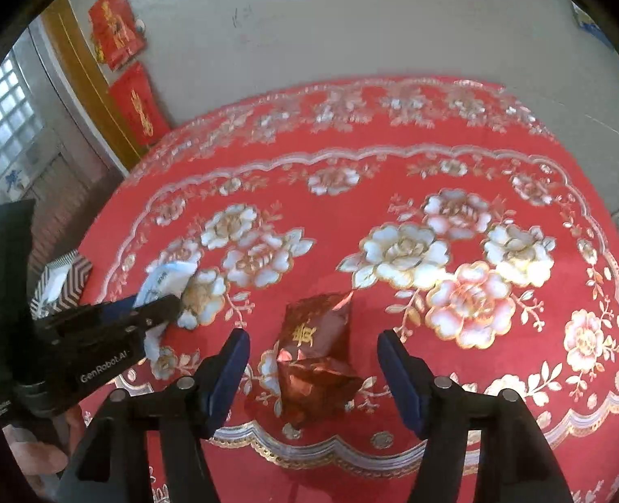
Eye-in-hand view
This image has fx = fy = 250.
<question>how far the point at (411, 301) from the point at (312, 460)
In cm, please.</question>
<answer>Approximately 11.1 centimeters</answer>
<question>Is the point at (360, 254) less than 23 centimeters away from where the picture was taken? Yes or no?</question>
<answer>Yes</answer>
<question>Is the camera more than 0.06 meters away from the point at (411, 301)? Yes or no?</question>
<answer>Yes</answer>
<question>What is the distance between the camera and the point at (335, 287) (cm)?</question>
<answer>Approximately 16.2 centimeters</answer>
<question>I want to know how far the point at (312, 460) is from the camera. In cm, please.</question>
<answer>Approximately 10.1 centimeters</answer>
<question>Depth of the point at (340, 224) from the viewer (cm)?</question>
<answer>Approximately 19.3 centimeters</answer>
